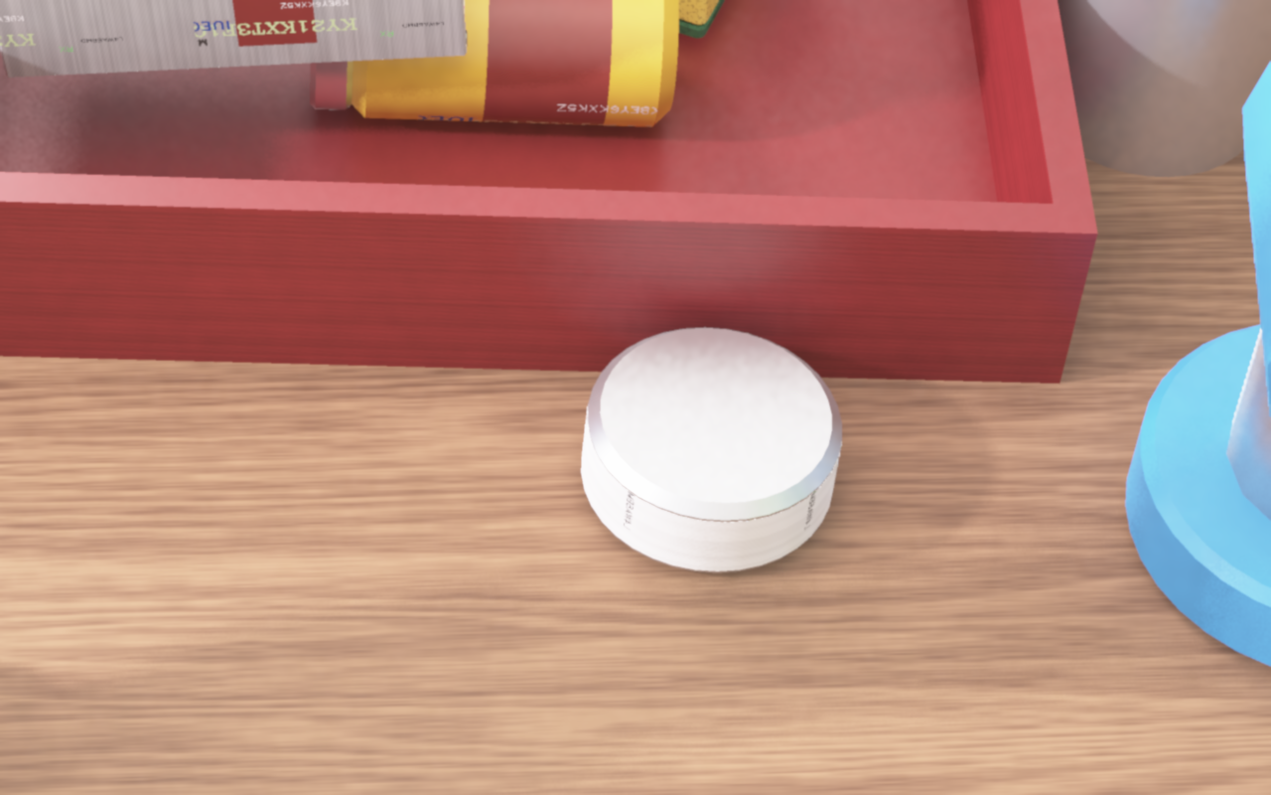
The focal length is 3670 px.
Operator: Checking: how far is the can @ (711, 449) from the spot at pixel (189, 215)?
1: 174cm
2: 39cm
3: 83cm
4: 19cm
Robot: 4
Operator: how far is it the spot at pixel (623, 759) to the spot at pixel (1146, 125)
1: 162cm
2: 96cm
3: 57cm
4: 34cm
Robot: 4
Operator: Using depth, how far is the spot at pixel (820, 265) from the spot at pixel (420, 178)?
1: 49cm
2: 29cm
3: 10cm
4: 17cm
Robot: 4
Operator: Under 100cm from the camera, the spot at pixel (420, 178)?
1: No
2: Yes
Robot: 1
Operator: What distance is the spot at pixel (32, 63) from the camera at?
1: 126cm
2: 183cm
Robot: 1
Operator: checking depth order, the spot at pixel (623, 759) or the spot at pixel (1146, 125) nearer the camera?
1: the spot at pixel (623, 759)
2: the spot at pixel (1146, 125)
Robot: 1
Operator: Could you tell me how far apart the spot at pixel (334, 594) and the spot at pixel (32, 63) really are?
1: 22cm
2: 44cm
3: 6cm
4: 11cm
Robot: 1
